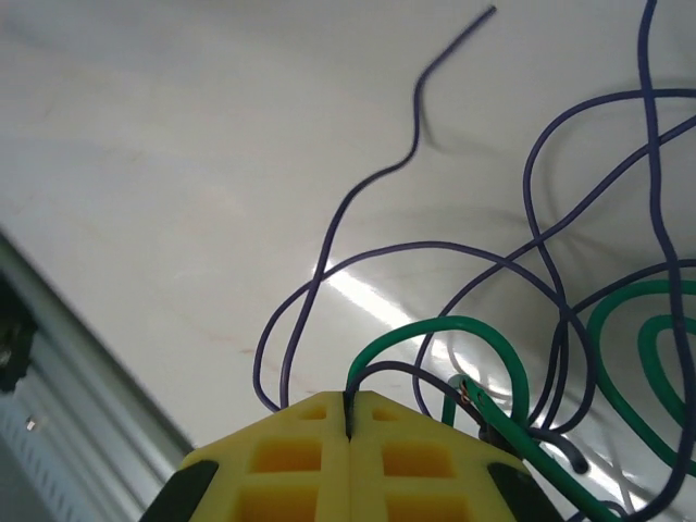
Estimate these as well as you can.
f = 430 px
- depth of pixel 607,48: 4 inches.
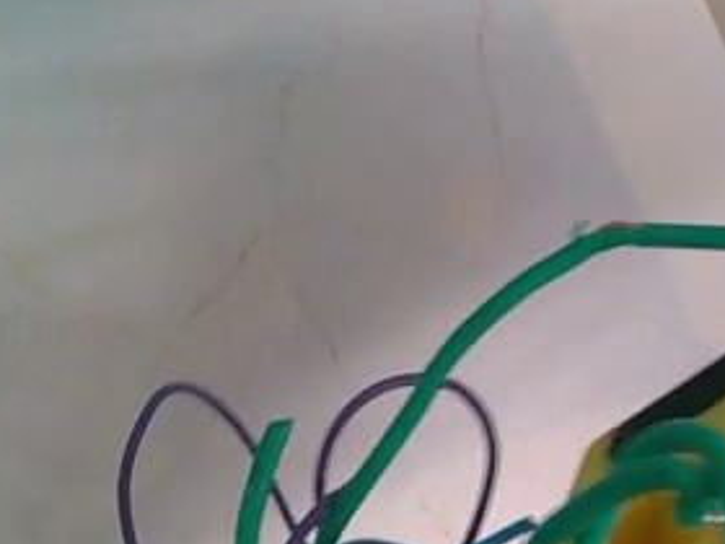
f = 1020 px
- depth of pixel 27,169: 8 inches.
